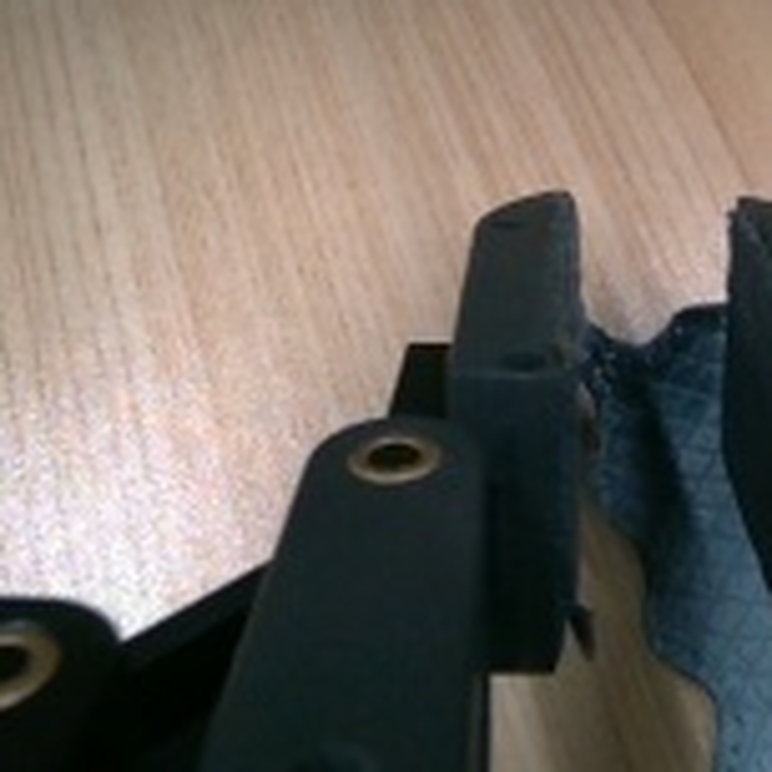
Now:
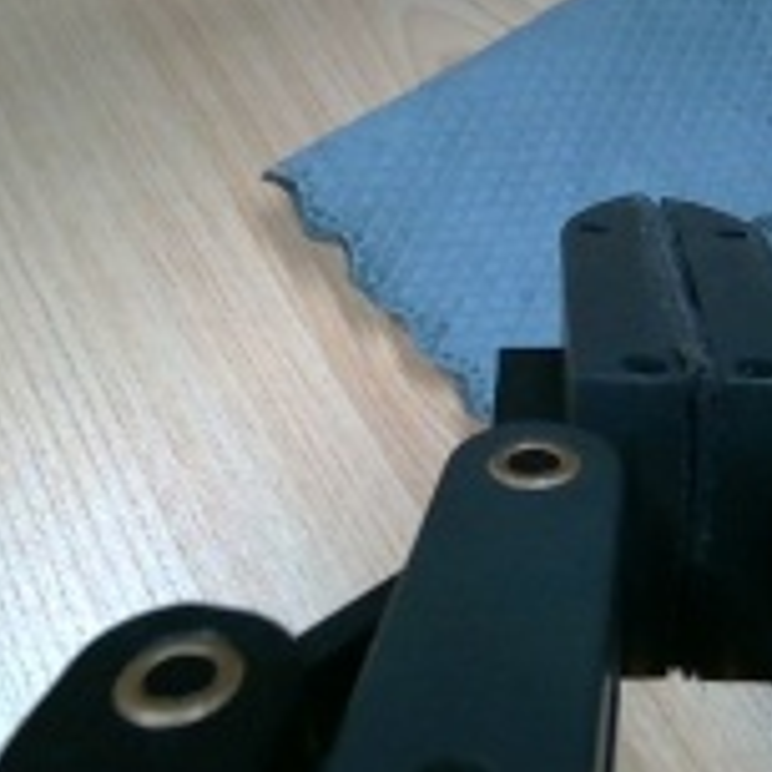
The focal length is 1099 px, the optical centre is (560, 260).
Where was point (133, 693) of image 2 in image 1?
on the gripper
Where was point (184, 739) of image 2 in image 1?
on the gripper
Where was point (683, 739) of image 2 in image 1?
out of view
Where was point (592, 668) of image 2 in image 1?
on the gripper
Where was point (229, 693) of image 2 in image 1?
on the gripper
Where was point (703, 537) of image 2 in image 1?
on the gripper
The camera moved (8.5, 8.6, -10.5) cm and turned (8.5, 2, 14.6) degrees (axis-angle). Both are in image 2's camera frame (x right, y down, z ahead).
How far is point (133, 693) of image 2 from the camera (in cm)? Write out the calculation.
In image 1: it moves with the camera, so can't triangulate
Depth by eye ≈ 5.8 cm
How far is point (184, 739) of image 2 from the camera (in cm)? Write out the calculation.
In image 1: it moves with the camera, so can't triangulate
Depth by eye ≈ 5.5 cm
